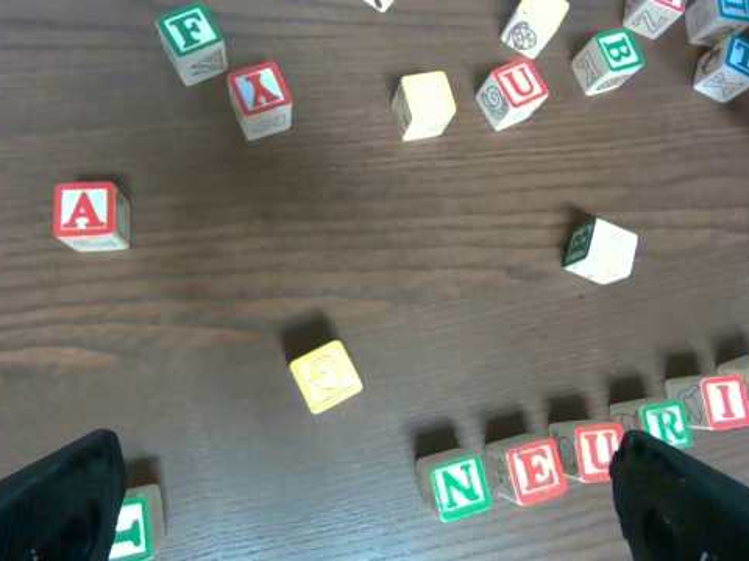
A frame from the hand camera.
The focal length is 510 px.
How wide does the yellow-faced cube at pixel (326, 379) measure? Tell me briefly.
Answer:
About 1.2 inches across.
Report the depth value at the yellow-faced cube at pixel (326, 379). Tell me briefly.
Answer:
Somewhere near 10.6 inches.
